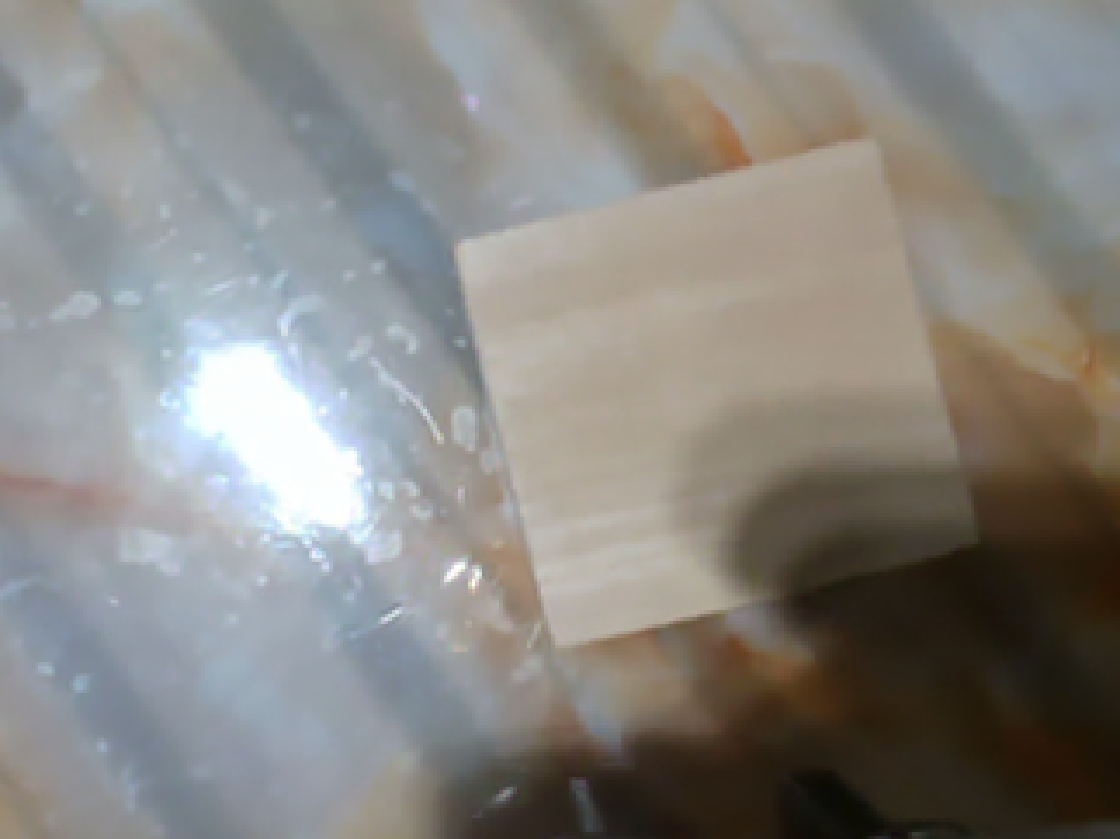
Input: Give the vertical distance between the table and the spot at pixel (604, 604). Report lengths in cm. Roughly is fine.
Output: 6 cm
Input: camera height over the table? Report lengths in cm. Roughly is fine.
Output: 27 cm
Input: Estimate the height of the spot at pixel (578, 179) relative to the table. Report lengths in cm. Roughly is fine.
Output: 0 cm
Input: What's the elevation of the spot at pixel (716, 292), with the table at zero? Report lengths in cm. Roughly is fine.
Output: 6 cm
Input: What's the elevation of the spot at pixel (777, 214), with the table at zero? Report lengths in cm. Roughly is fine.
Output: 6 cm
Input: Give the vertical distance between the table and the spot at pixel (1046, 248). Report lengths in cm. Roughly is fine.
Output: 0 cm
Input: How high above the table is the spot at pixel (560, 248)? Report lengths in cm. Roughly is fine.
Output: 6 cm
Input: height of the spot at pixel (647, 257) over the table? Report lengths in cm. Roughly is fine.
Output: 6 cm
